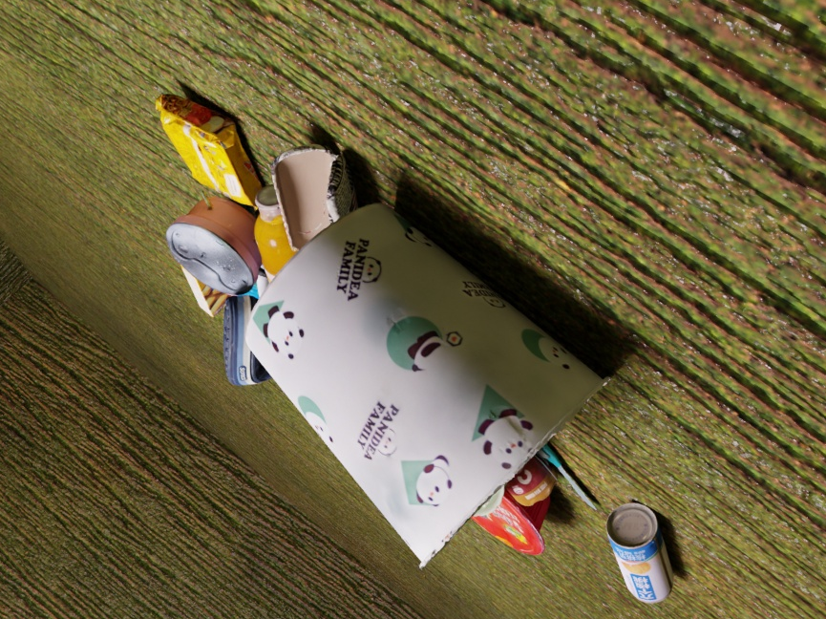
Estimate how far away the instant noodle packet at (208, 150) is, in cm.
96.6
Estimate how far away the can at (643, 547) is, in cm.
94.8
